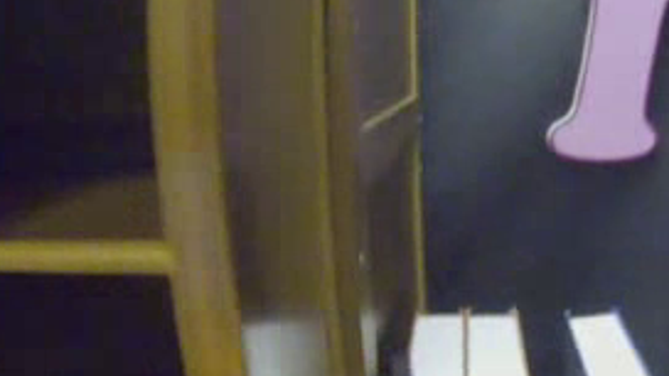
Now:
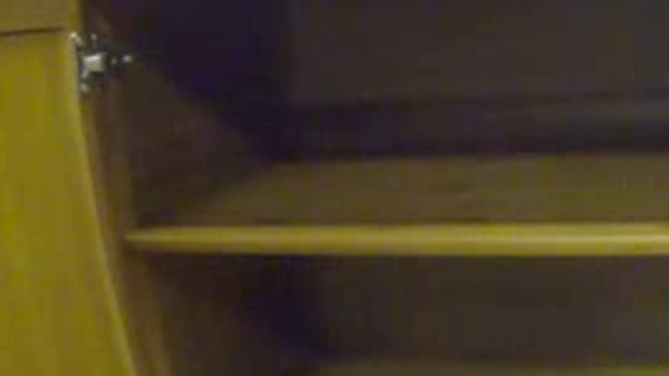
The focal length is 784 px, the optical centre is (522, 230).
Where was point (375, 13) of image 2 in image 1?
[20, 32]
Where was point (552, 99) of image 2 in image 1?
hidden
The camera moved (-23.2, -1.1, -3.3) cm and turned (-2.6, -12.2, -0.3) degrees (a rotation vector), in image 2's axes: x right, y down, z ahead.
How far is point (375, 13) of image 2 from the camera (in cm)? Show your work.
Match in image 1: (20, 32)
Lens distortion: too large to triangulate
Estimated depth ≈ 85.7 cm
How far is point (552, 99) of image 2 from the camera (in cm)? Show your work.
Match in image 1: hidden, so can't triangulate
Estimated depth ≈ 87.5 cm
